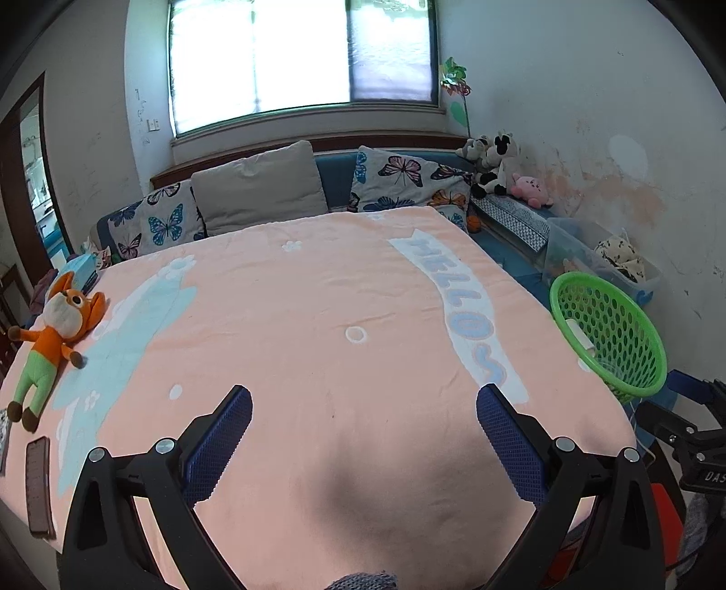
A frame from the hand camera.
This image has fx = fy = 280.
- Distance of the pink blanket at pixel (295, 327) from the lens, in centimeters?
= 34.0
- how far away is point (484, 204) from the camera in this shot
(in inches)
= 48.8
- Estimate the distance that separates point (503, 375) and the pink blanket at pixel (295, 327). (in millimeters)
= 251
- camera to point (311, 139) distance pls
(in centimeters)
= 139.9
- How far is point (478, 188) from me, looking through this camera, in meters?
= 1.238
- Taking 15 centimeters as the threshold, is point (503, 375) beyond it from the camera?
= yes
